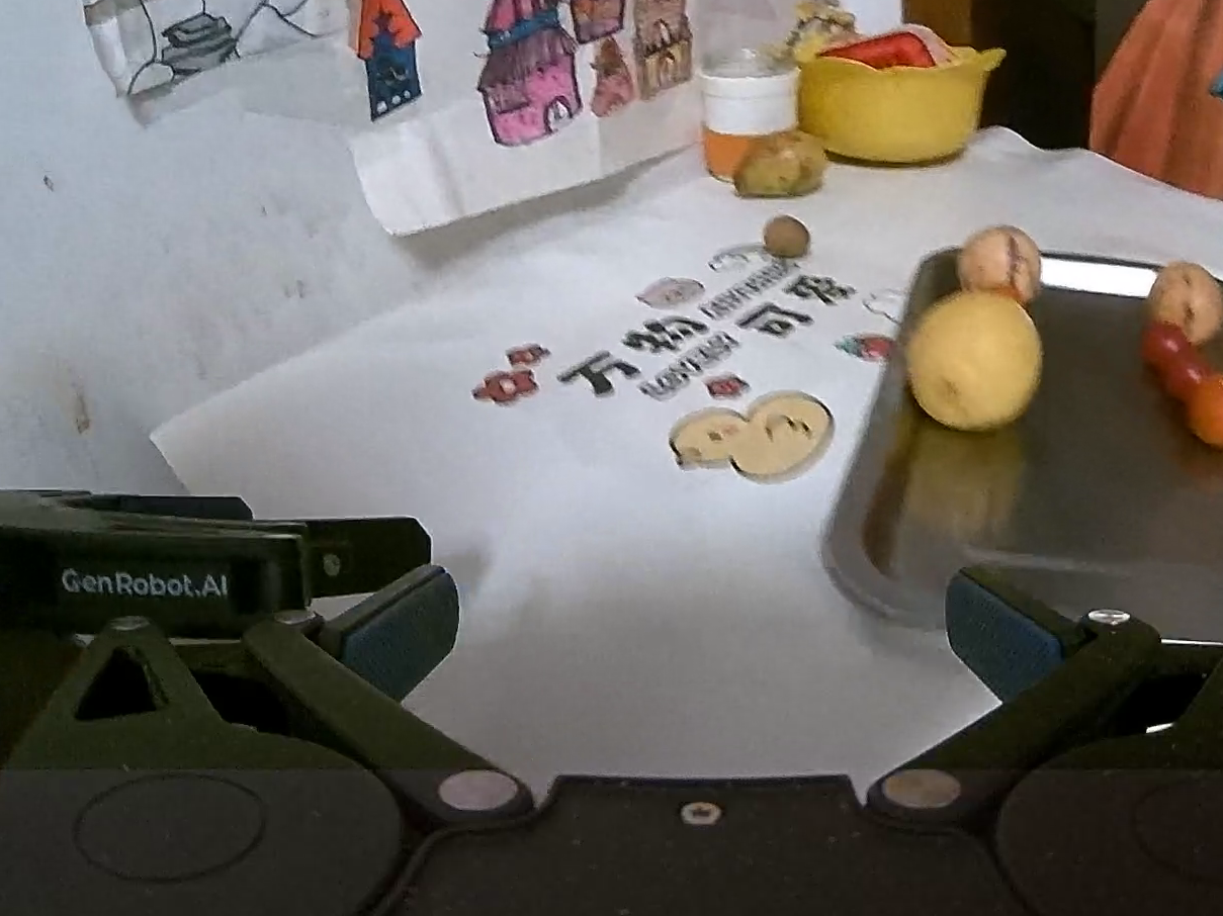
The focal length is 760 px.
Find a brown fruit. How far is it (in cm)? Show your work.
Location: (780, 165)
Endpoints: (734, 179), (826, 155)
Apparent size = √((826 - 734)² + (179 - 155)²) = 95 px
Actual size ≈ 7.4 cm
Distance = focal length · actual size / apparent size = 760 · 7.4 / 95 = 59.2 cm
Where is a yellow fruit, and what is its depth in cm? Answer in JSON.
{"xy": [974, 362], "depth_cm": 27.9}
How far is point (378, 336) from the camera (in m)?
0.409
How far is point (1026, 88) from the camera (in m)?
0.872
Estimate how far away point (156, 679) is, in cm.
6.2
